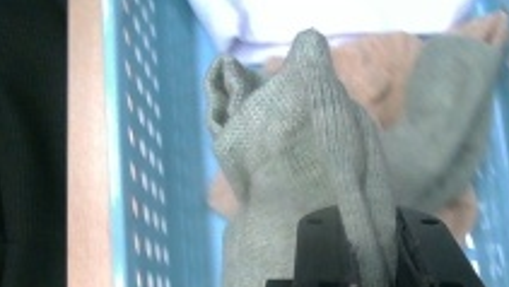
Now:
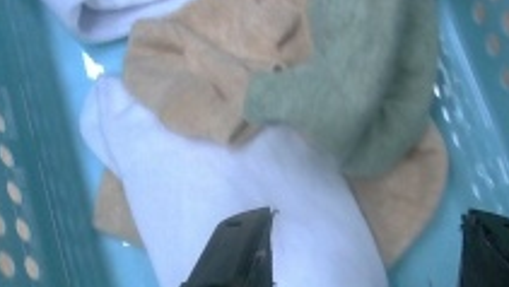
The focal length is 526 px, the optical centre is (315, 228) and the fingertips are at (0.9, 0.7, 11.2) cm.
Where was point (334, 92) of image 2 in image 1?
[419, 156]
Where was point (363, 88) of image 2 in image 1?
[439, 157]
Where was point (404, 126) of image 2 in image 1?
[453, 185]
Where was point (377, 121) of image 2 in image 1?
[439, 180]
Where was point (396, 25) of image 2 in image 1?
[470, 120]
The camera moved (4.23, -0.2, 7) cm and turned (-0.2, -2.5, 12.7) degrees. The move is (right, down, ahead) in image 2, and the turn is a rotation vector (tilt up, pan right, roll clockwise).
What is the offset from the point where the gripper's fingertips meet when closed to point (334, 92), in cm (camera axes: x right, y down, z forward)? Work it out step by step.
Match in image 1: (419, 156)
Lens distortion: small
Corrected for the turn = (419, 156) rotated by (0.2, 2.5, -12.7) degrees = (424, 130)
Disparity in x = 424 - 334 = 90 px
Pixels from centre = 424 - 315 = 109 px
Depth = (focal length * move right - pixels from centre * move ahead) / disparity = (526 * 4.23 - 109 * 7) / 90 = (2224.98 - 763) / 90 = 1461.98 / 90 = 16.2 cm
Right of the camera = (x - centre x) * depth / focal length = (334 - 315) * 16.2 / 526 = 0.6 cm
Down from the camera = (y - centre y) * depth / focal length = (92 - 228) * 16.2 / 526 = -4.2 cm
Offset = (right, down, depth) - fingertips = (0.6, -4.2, 16.2) - (0.9, 0.7, 11.2) = (-0.3, -4.9, 5.0) cm
Between the fingers? no
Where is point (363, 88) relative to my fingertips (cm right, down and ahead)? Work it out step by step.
Match in image 1: (439, 157)
Lens distortion: small
Corrected for the turn = (439, 157) rotated by (0.2, 2.5, -12.7) degrees = (444, 126)
Disparity in x = 444 - 363 = 81 px
Pixels from centre = 444 - 315 = 129 px
Depth = (focal length * move right - pixels from centre * move ahead) / disparity = (526 * 4.23 - 129 * 7) / 81 = (2224.98 - 903) / 81 = 1321.98 / 81 = 16.3 cm
Right of the camera = (x - centre x) * depth / focal length = (363 - 315) * 16.3 / 526 = 1.5 cm
Down from the camera = (y - centre y) * depth / focal length = (88 - 228) * 16.3 / 526 = -4.3 cm
Offset = (right, down, depth) - fingertips = (1.5, -4.3, 16.3) - (0.9, 0.7, 11.2) = (0.6, -5.0, 5.1) cm
Between the fingers? no
